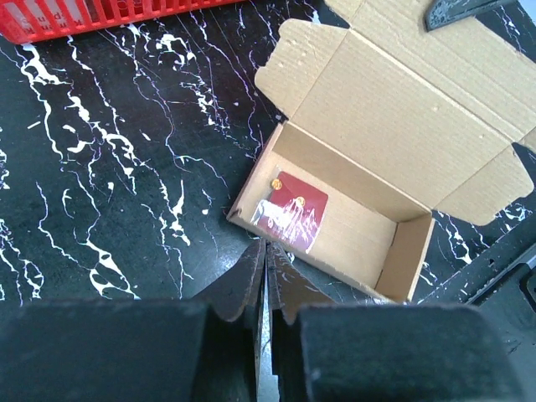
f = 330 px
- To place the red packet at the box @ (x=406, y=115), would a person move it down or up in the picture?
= up
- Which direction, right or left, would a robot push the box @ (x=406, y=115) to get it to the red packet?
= left
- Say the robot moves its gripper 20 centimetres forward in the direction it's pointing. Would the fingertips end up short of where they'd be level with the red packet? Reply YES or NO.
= NO
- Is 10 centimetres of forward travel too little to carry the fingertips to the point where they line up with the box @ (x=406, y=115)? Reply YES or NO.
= YES
